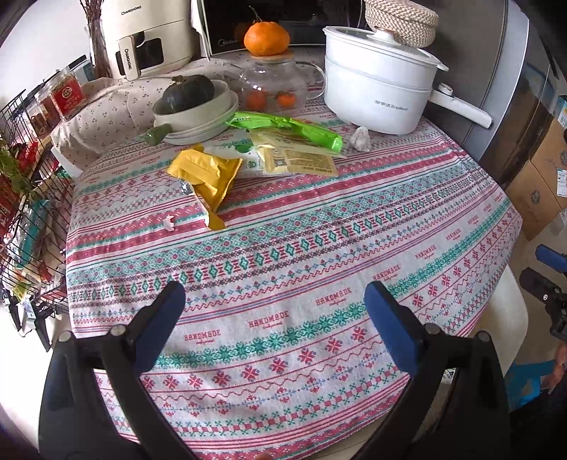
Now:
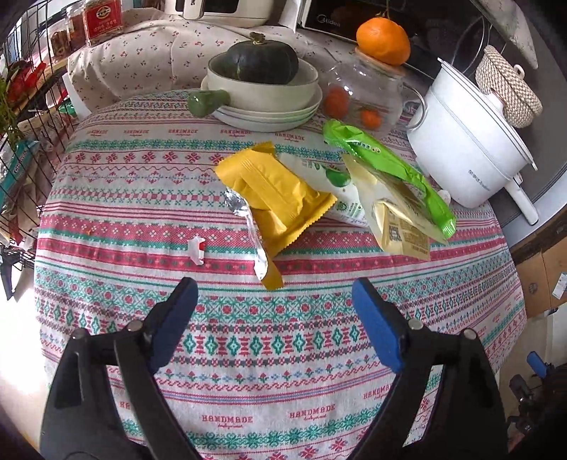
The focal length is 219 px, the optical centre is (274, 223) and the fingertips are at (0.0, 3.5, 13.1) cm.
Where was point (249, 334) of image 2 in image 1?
[207, 264]
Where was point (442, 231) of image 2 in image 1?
[331, 149]
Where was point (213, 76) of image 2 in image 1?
[157, 117]
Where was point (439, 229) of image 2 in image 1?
[327, 149]
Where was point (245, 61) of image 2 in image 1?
[174, 98]
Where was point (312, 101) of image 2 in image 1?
[230, 106]
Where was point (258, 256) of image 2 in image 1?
[205, 214]
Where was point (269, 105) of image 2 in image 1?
[199, 120]
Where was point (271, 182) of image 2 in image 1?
[197, 164]
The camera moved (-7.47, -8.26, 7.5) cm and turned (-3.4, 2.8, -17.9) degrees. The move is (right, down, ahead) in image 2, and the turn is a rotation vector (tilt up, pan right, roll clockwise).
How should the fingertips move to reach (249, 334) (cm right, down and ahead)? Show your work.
In image 1: (207, 264)
Lens distortion: too large to triangulate
Estimated depth: about 15.6 cm
Right of the camera: about -2.0 cm
Down from the camera: about 8.8 cm
From the fingertips = (right, down, depth) - fingertips = (-2.0, 8.8, 15.6) - (0.0, 3.5, 13.1) = (-2.0, 5.3, 2.5) cm
Between the fingers? no
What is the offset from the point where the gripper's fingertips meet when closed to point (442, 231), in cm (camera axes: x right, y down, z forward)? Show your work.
In image 1: (331, 149)
Lens distortion: too large to triangulate
Estimated depth: about 15.6 cm
Right of the camera: about 15.3 cm
Down from the camera: about 0.8 cm
From the fingertips = (right, down, depth) - fingertips = (15.3, 0.8, 15.6) - (0.0, 3.5, 13.1) = (15.3, -2.7, 2.5) cm
Between the fingers? no
